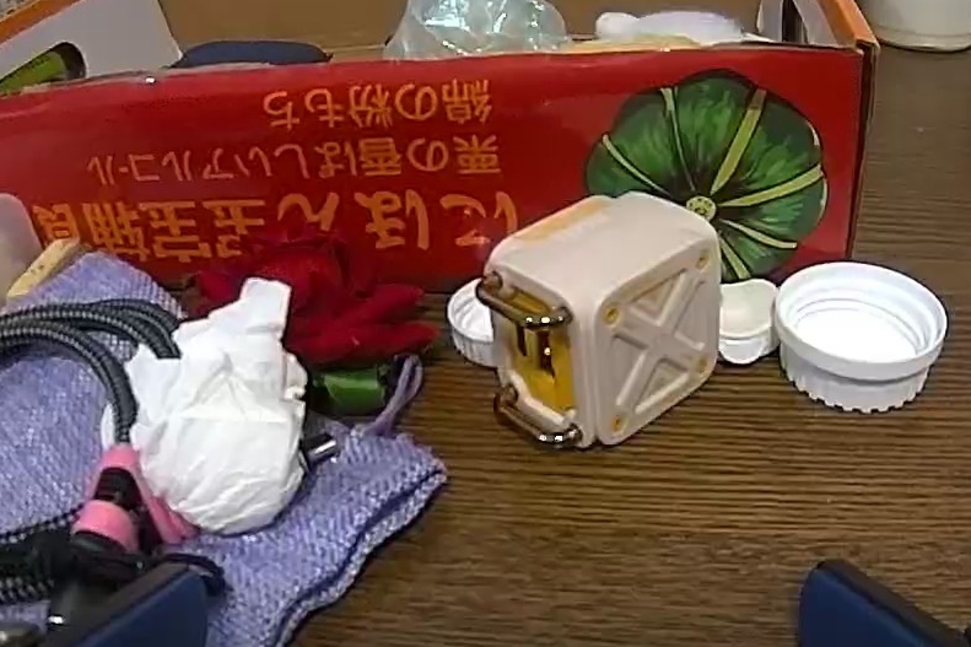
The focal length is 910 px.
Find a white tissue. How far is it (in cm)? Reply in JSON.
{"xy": [220, 416], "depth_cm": 16.5}
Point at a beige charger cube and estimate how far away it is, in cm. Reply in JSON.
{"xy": [602, 300], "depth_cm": 17.3}
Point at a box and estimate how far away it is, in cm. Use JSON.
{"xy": [425, 161], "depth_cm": 22.1}
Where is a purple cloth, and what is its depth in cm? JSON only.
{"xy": [9, 456], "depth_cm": 18.9}
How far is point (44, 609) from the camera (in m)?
0.16
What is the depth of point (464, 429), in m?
0.20
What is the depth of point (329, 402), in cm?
20.4
